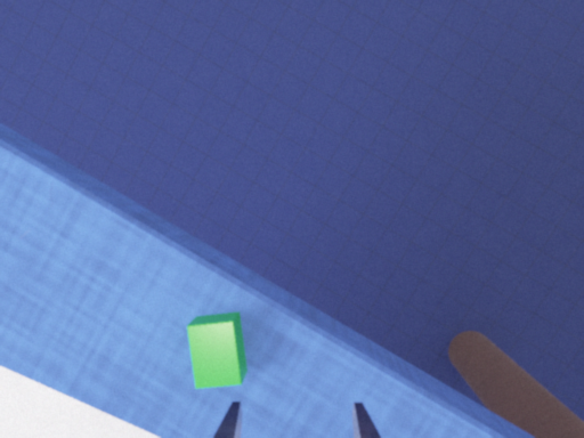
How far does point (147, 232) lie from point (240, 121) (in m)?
0.73

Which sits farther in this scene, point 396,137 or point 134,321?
point 396,137

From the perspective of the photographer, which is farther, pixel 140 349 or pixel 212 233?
pixel 212 233

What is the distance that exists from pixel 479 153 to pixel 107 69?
0.80 m

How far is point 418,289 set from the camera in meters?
0.87

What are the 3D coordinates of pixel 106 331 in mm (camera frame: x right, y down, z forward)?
(-81, 49, 180)

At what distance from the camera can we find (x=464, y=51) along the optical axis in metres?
0.83

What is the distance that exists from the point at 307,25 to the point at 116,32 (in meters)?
0.40

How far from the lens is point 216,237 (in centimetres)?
88.8

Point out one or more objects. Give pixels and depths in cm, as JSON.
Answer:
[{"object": "block", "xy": [217, 350], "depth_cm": 16.3}]

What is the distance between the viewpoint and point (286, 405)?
0.18m

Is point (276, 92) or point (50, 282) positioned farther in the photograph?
point (276, 92)

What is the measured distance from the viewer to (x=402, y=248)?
86.3cm

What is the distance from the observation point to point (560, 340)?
85.3cm

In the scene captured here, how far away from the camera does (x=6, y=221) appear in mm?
180

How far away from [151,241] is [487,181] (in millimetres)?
814

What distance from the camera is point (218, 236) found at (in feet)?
2.91

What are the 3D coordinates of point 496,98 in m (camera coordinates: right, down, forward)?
(0.412, -0.242, 0.831)
